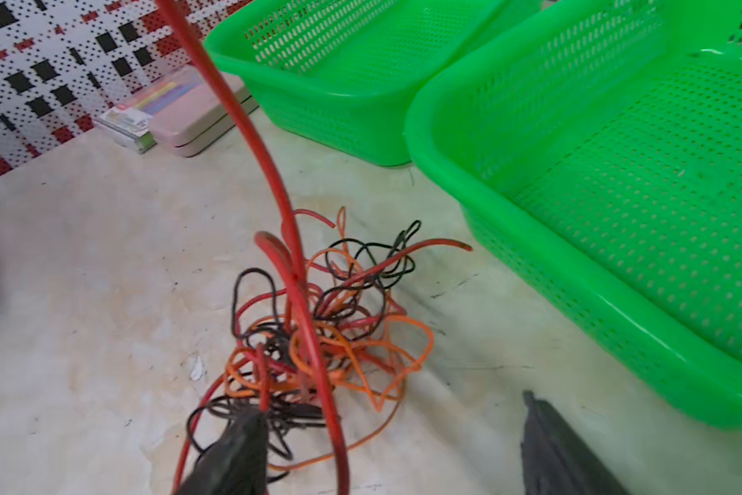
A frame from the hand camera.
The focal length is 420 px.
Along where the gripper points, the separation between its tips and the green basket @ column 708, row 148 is twenty-five centimetres.
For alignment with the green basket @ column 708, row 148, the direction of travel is right.
